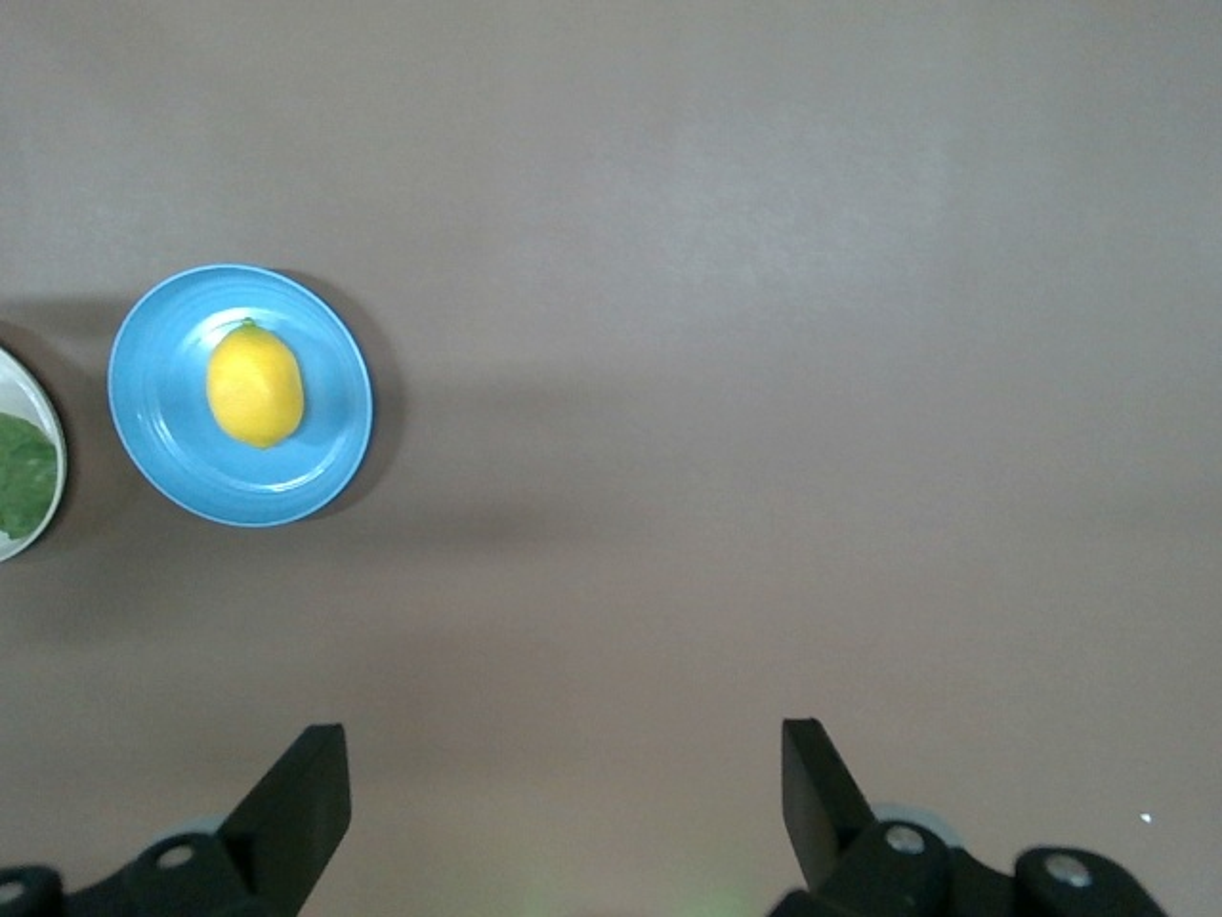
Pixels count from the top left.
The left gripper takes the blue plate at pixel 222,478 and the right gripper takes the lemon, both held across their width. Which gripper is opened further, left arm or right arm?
left arm

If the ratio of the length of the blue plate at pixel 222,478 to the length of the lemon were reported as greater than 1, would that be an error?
no

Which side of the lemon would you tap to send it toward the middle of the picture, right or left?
left

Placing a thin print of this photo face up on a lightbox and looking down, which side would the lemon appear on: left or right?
left

